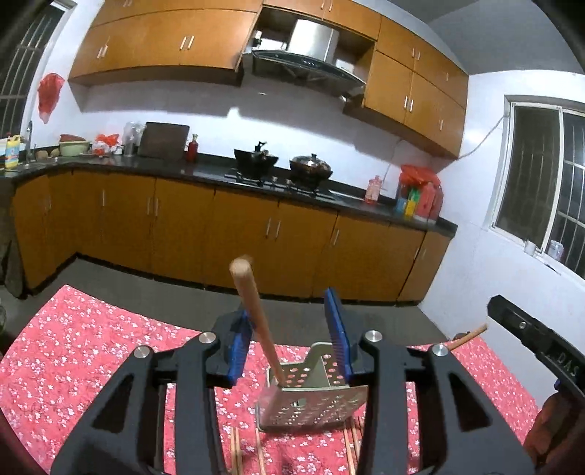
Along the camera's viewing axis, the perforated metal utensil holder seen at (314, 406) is 20.1 cm out.
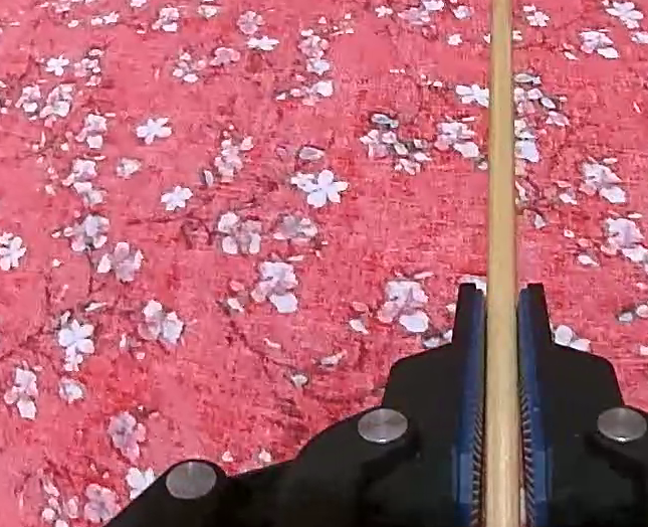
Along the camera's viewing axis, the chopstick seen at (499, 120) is 15.0 cm out.
